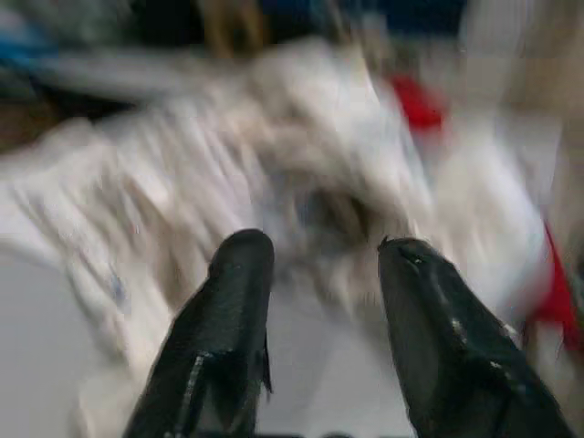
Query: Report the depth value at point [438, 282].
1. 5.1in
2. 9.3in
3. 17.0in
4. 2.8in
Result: 4.
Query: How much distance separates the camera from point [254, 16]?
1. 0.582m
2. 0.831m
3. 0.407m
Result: 2.
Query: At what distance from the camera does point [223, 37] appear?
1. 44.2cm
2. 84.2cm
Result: 2.
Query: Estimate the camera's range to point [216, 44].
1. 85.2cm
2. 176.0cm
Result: 1.
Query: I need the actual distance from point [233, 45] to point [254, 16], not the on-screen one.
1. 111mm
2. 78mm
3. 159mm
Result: 2.
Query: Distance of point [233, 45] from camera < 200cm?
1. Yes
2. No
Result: 1.
